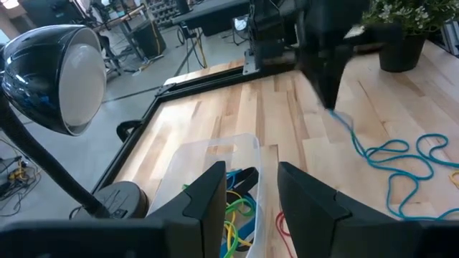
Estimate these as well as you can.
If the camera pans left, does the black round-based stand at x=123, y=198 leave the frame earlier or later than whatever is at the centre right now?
Later.
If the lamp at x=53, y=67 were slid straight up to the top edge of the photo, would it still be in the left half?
Yes.
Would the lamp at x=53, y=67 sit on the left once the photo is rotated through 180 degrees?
No.
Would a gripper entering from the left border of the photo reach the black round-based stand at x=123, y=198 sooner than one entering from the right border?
Yes.
